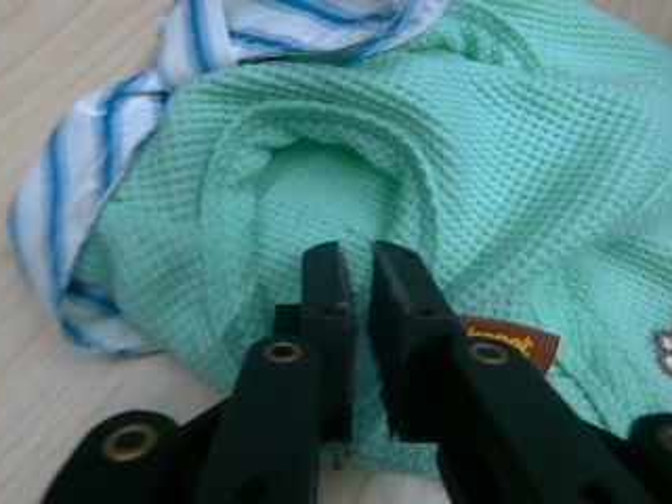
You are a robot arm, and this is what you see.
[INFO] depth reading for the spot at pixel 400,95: 4 in.
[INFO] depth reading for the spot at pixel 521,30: 5 in.
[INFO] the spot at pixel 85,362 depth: 4 in.
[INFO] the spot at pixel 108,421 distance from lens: 2 in.
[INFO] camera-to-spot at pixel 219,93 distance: 4 in.
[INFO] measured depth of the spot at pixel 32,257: 4 in.
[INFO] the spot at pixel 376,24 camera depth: 5 in.
